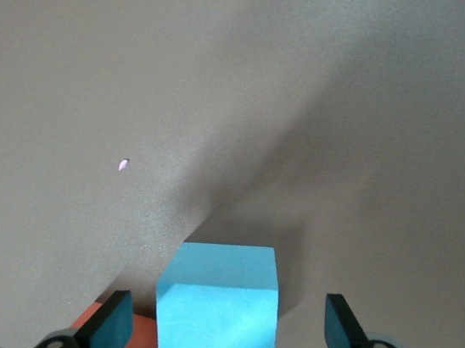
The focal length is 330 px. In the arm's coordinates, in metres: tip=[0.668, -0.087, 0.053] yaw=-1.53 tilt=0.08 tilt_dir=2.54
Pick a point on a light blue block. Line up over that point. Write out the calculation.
Light blue block: pixel (219, 313)
Where the gripper would land: (228, 310)
Offset right in the image ≈ -0.005 m
Offset up in the image ≈ -0.001 m
Image right, in the arm's axes = (cos(yaw), sin(yaw)) = (cos(-1.53), sin(-1.53)) = (0.041, -0.999)
Image up, in the arm's axes = (-sin(yaw), cos(yaw)) = (0.999, 0.041)
Move = offset right × image right + offset up × image up = -0.005 × (0.041, -0.999) + (-0.001) × (0.999, 0.041) = (-0.001, 0.005) m
Goal = tip + move = (0.668, -0.087) + (-0.001, 0.005) = (0.667, -0.082) m
Distance to move = √((-0.001)² + 0.005²) = 0.005 m
Lined up to begin with (within 0.02 m)? 0.005 < 0.02, so yes
